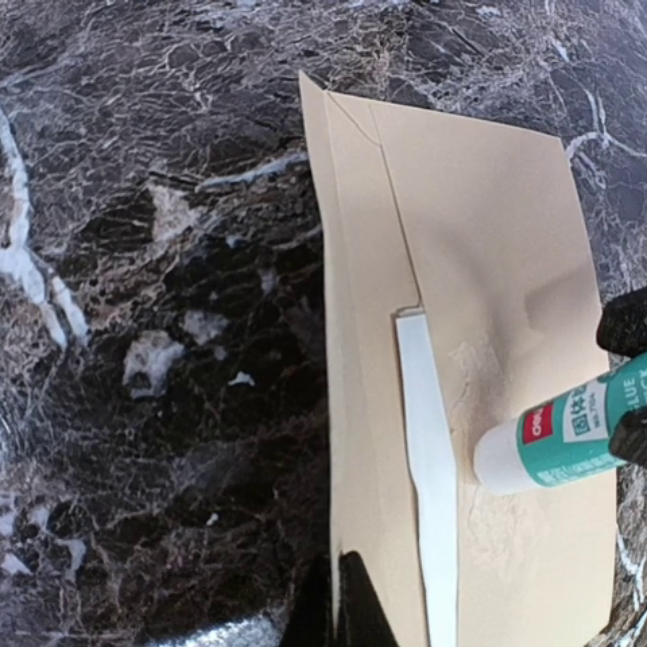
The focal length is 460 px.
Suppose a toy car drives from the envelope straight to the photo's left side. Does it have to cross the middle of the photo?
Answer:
yes
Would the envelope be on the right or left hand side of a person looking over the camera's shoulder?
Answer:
right
